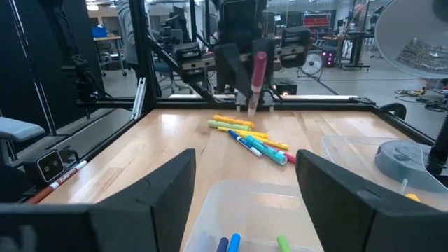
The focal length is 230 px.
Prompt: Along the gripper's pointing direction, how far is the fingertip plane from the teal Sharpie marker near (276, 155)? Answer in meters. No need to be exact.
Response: 0.31m.

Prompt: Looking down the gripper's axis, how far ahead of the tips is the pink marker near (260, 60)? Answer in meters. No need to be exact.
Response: 0.17m.

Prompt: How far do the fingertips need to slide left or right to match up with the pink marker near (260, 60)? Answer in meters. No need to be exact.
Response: 0.03m right.

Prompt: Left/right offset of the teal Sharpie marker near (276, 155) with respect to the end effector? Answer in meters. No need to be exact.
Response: 0.10m right.

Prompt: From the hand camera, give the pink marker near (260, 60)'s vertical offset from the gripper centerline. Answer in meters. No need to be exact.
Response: 0.04m up.

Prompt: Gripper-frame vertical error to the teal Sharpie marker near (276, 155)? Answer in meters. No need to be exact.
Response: 0.16m down.

